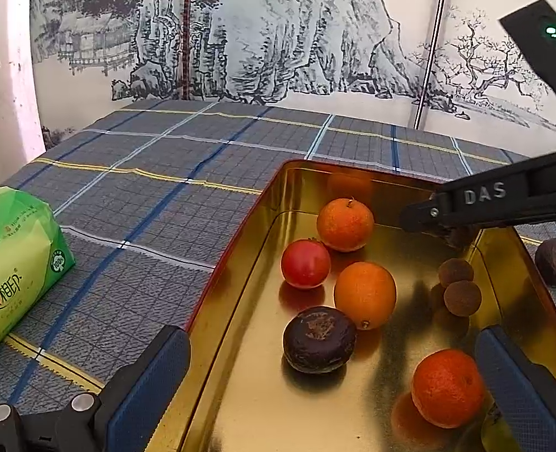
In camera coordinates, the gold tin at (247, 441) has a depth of 133 mm.
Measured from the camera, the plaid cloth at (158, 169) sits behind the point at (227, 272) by 183 mm.
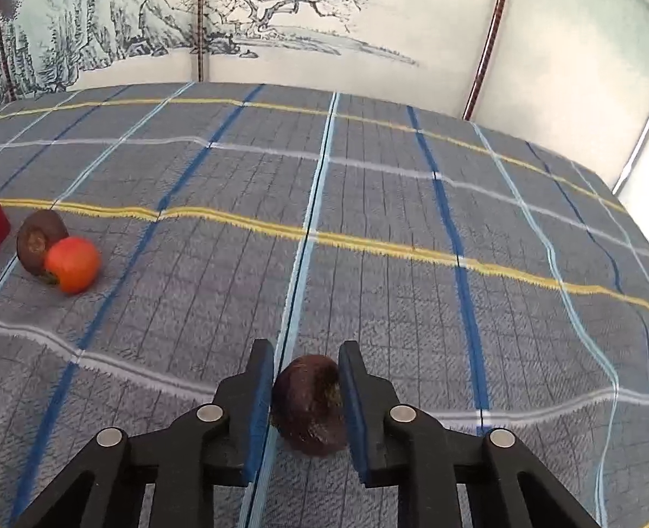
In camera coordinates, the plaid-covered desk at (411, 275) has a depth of 203 mm.
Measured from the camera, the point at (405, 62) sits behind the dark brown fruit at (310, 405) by 381 mm.
